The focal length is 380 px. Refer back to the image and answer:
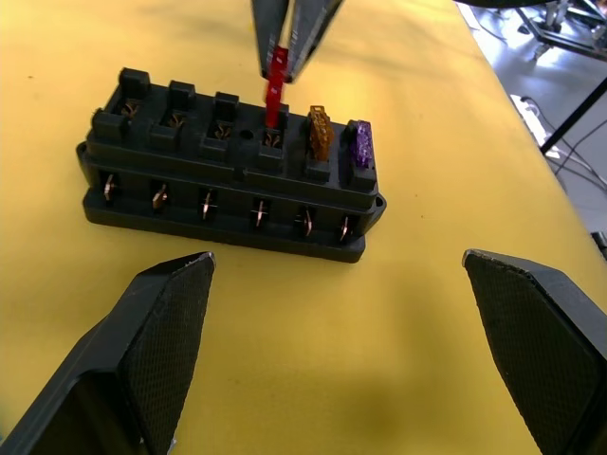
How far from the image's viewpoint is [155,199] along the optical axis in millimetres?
114

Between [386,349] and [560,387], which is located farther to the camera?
[386,349]

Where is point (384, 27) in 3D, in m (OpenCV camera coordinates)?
(0.058, -0.144, 0.268)

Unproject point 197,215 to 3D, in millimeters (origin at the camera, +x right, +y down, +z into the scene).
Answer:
(-35, -4, 121)

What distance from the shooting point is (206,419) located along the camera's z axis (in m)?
0.091

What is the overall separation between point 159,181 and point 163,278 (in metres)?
0.051

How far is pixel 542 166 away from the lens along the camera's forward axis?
0.201m

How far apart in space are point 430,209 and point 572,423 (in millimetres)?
102

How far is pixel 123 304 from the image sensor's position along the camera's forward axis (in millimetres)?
67

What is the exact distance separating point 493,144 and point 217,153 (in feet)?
0.527

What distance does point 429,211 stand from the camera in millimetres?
154

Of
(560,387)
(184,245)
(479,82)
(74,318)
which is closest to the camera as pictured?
(560,387)

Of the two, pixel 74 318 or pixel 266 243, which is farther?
pixel 266 243

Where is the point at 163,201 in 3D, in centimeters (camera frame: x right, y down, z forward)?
(-4.4, -0.8, 11.7)

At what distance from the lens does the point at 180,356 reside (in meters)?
0.074

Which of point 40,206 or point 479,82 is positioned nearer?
point 40,206

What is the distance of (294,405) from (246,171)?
6.7 centimetres

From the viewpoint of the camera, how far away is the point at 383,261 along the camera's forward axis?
134 millimetres

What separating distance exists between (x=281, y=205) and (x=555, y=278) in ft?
0.245

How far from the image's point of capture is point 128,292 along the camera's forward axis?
7.0cm

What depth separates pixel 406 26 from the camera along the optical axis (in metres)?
0.280

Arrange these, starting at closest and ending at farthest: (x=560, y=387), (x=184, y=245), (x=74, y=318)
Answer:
1. (x=560, y=387)
2. (x=74, y=318)
3. (x=184, y=245)
